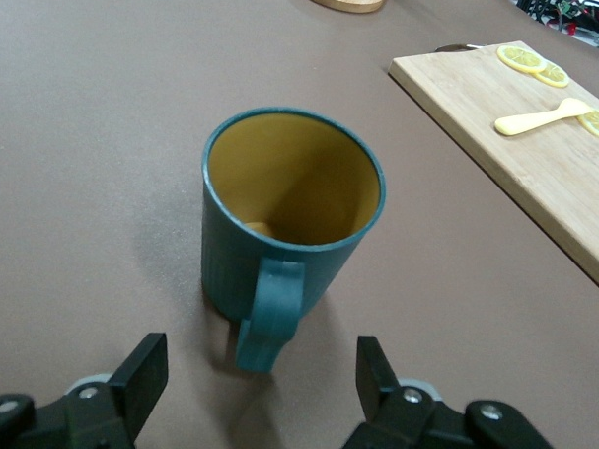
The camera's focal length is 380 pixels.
Dragging the bamboo cutting board located at (545, 167) to the left in the image: toward the centre or away from the centre?
toward the centre
Which side edge, right or left, would the bamboo cutting board located at (545, 167) leave the frame through if it took the shortest horizontal path out?
right
